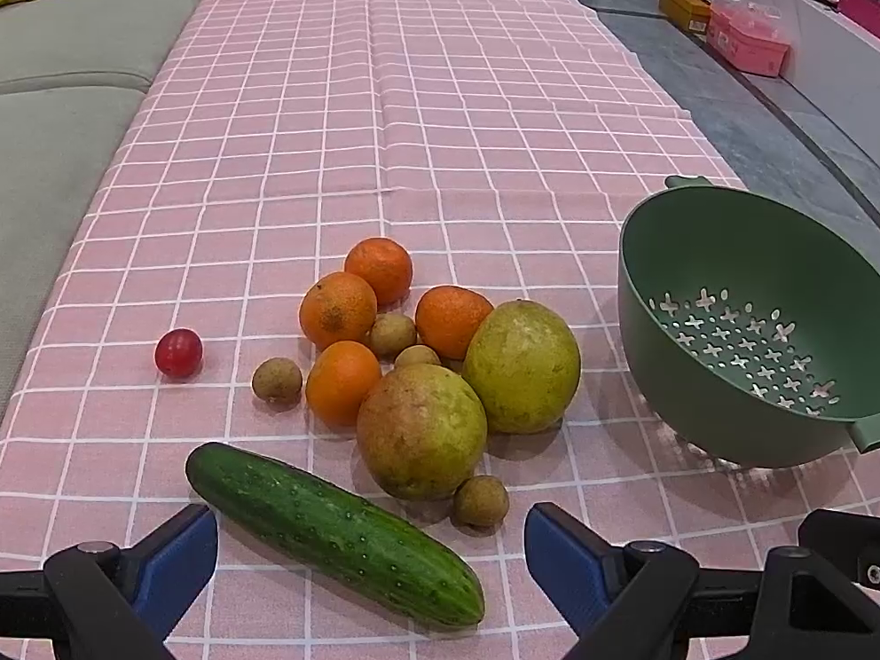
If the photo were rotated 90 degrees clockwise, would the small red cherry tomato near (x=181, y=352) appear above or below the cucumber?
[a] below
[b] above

b

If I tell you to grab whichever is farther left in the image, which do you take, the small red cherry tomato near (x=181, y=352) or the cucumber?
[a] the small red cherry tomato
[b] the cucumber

a

